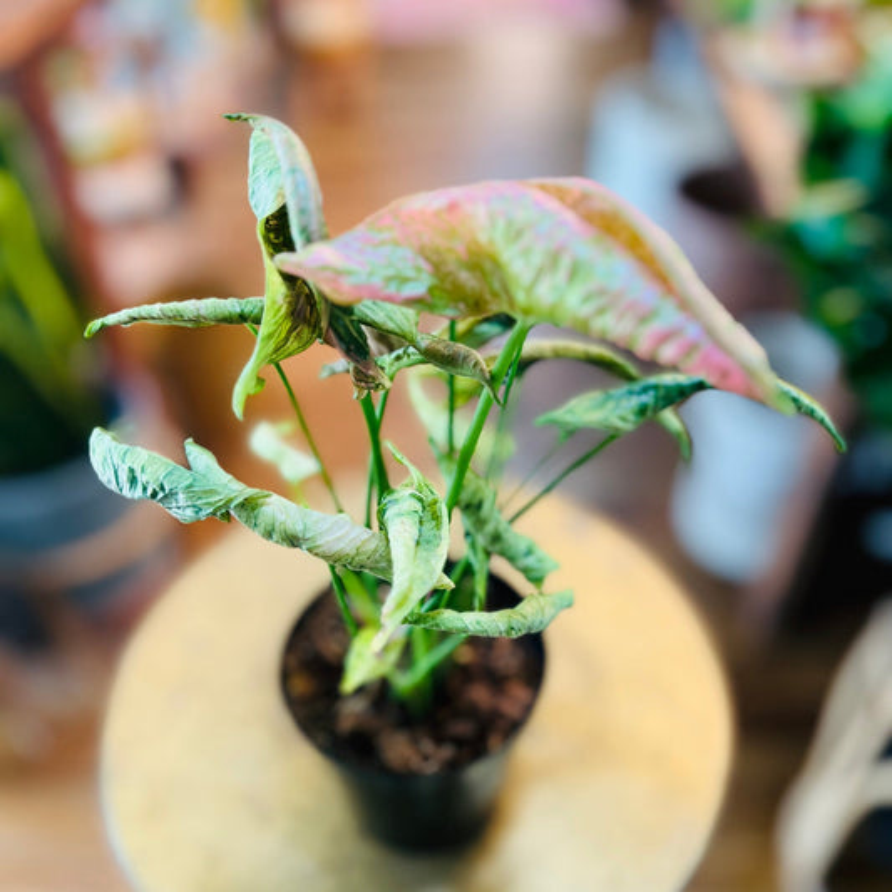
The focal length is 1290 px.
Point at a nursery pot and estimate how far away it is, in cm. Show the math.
Location: (422, 787)
Endpoints: (281, 676), (496, 797)
Span in the image = √((496 − 281)² + (797 − 676)²) = 247 px
Actual span ≈ 10.2 cm
Distance from the camera = focal length × actual span / span in the image = 1290 × 10.2 / 247 = 53.3 cm
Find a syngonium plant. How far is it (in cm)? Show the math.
Location: (477, 370)
Endpoints: (183, 517), (678, 250)
Span in the image = √((678 − 183)² + (517 − 250)²) = 562 px
Actual span ≈ 17.1 cm
Distance from the camera = focal length × actual span / span in the image = 1290 × 17.1 / 562 = 39.3 cm
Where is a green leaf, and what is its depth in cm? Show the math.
Location: (543, 273)
Endpoints: (276, 258), (763, 353)
Span in the image = √((763 − 276)² + (353 − 258)²) = 496 px
Actual span ≈ 13.2 cm
Distance from the camera = focal length × actual span / span in the image = 1290 × 13.2 / 496 = 34.3 cm
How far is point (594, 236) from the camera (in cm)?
34.0
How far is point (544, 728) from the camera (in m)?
0.61
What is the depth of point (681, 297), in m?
0.34
